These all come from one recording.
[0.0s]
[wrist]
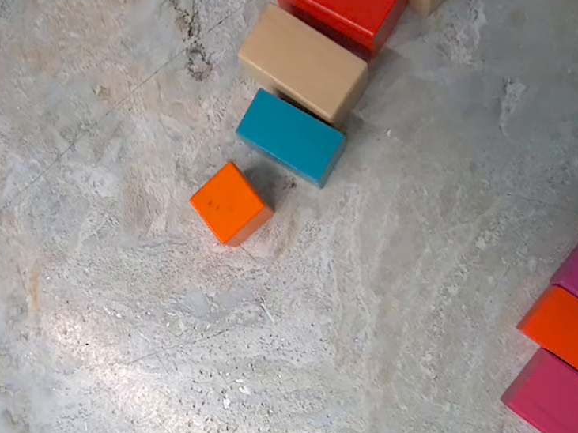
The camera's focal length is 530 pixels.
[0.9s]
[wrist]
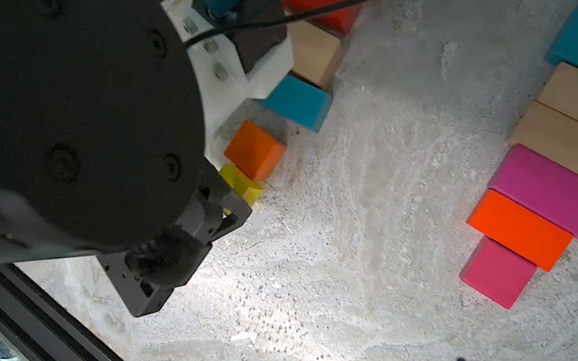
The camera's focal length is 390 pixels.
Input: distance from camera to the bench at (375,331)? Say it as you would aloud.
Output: Twenty-eight centimetres.
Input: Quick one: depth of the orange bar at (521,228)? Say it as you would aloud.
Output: Twenty-five centimetres.
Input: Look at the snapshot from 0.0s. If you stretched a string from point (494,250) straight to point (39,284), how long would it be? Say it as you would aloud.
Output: Twenty-five centimetres.
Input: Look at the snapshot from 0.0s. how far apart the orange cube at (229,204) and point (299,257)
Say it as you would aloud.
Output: Five centimetres.
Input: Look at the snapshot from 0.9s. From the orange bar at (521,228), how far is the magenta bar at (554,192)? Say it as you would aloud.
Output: Three centimetres.
